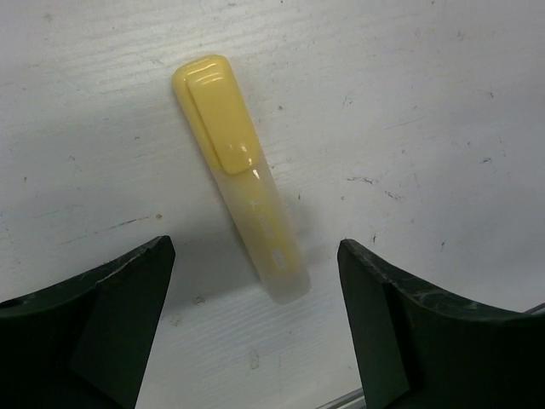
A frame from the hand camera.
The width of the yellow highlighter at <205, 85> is 24mm.
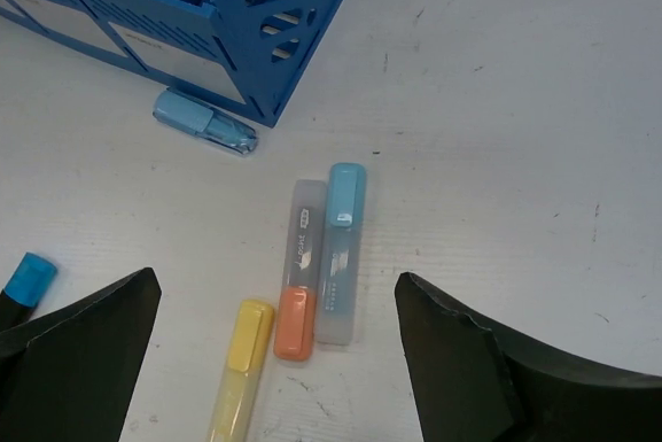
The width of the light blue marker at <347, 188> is 23mm.
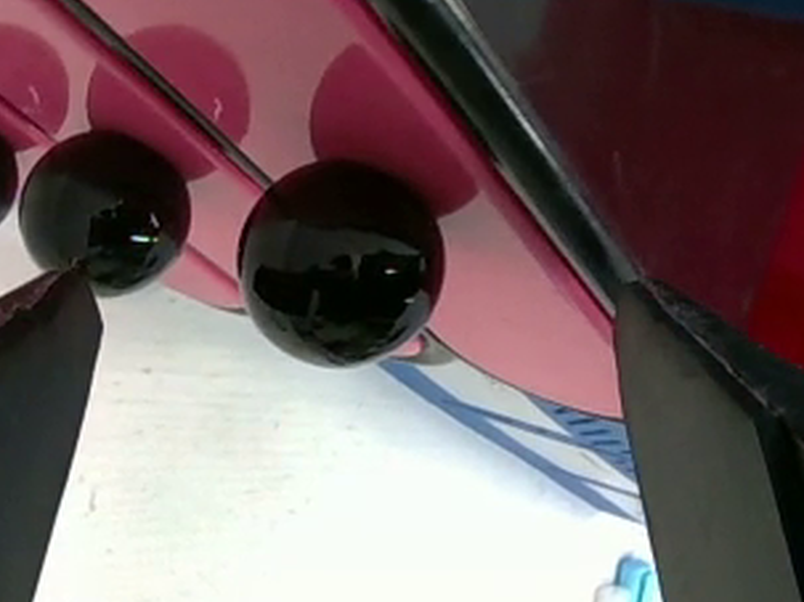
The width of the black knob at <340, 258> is 29mm.
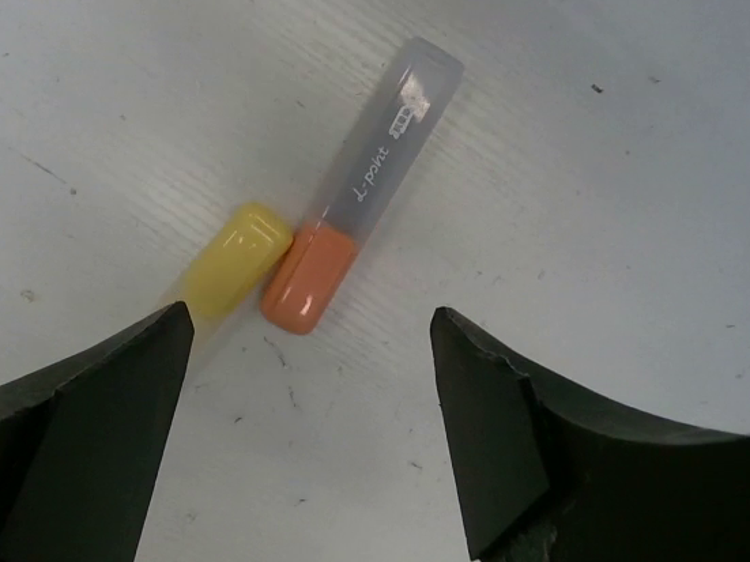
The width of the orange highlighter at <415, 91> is 26mm.
